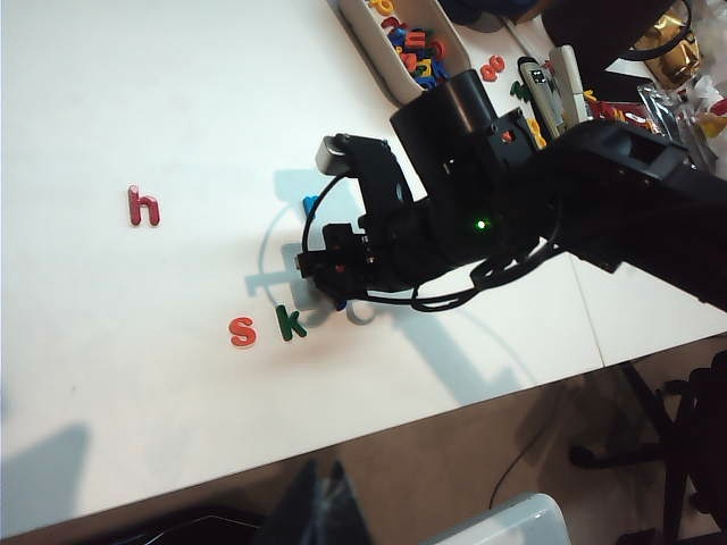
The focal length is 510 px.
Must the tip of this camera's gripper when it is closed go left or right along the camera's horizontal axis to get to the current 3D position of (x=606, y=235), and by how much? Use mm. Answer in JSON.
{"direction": "right", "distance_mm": 124}

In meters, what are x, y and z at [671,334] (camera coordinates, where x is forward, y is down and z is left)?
(0.737, 0.086, -0.424)

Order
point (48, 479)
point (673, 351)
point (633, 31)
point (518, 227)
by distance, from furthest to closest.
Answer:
1. point (673, 351)
2. point (633, 31)
3. point (48, 479)
4. point (518, 227)

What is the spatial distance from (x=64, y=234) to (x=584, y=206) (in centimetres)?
35.5

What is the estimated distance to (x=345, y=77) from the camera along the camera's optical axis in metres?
0.566

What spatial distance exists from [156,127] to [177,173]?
0.142 feet

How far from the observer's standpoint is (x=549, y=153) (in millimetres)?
259

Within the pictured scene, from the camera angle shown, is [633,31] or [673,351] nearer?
[633,31]

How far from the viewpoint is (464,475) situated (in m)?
1.466

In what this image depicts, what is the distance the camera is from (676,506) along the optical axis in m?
1.663

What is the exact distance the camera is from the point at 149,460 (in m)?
0.368

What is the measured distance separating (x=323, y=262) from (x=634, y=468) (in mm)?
1876

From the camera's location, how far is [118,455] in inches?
14.17

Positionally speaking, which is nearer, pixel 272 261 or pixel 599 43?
pixel 272 261

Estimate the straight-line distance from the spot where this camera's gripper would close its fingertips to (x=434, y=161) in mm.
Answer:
244

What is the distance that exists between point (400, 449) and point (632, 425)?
1003mm

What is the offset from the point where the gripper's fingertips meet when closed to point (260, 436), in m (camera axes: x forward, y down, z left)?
(0.316, 0.092, 0.080)

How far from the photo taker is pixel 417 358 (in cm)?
50.7

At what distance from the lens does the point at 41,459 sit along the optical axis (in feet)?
1.107

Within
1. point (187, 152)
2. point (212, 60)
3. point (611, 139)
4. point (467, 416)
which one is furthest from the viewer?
point (467, 416)

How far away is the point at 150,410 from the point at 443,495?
1.206m

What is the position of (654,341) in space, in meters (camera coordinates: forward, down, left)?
(0.713, 0.093, -0.387)

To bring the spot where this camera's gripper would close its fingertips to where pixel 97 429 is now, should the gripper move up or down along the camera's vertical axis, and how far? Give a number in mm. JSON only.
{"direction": "down", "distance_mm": 70}

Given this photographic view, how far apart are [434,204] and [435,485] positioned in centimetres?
125.4

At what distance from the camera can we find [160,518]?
101.6 cm

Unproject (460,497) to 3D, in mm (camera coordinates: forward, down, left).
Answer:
(1438, 623, -243)
